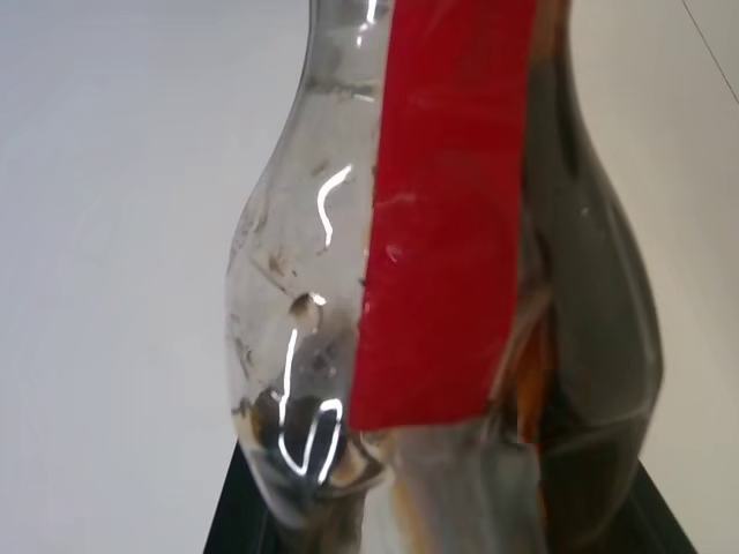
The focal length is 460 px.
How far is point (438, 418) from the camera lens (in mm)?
86

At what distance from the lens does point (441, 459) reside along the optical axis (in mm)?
60

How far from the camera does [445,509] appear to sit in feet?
0.196

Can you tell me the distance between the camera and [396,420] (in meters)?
0.084

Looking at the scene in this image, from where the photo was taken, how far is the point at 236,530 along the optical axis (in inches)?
2.39

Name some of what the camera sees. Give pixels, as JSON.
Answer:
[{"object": "red label strip", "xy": [445, 208]}]

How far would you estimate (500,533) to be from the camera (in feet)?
0.196

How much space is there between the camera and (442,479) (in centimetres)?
5.9

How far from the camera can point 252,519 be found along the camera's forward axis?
0.197 feet
